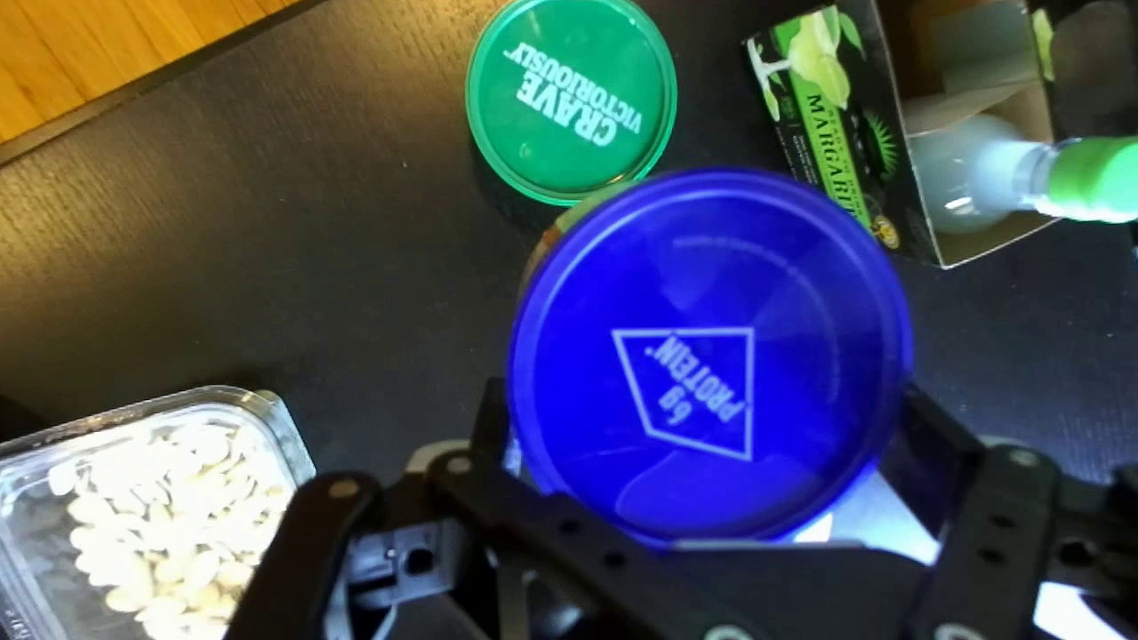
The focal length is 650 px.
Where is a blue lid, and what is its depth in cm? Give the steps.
Location: (713, 343)
Endpoints: (508, 366), (910, 345)
Span in pixels = √((910 - 508)² + (366 - 345)²) = 403 px
Actual span ≈ 8.7 cm
Distance = focal length × actual span / span in pixels = 650 × 8.7 / 403 = 14.0 cm
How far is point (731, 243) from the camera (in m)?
0.14
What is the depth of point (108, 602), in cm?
31.7
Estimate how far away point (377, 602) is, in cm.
11.2
